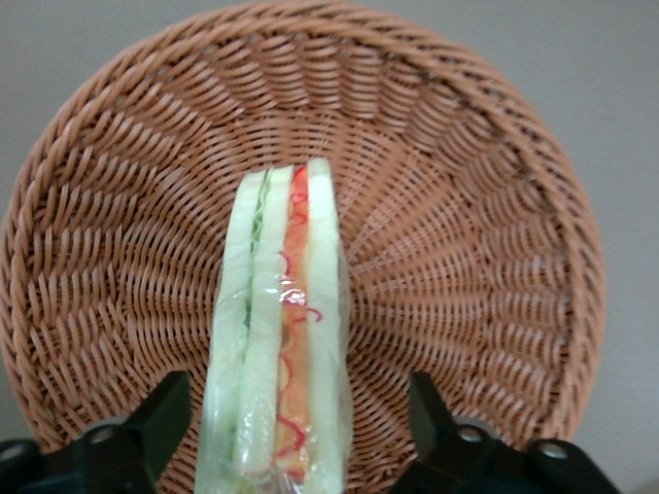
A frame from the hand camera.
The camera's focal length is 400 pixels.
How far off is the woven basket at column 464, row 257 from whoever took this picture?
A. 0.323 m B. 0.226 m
B
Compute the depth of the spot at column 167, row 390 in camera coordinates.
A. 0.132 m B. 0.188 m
A
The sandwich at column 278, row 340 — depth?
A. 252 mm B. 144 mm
B
